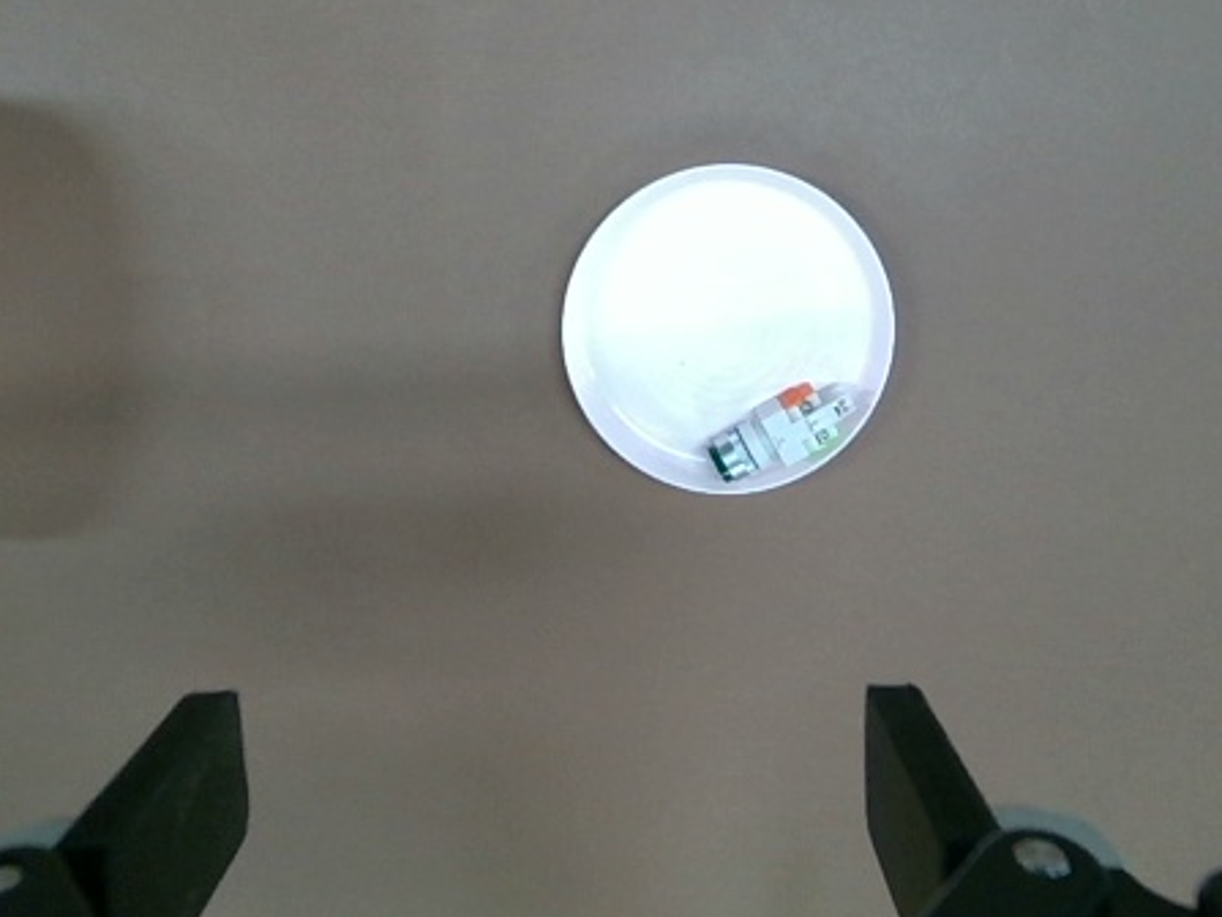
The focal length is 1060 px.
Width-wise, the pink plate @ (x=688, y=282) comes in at 18.6 cm.
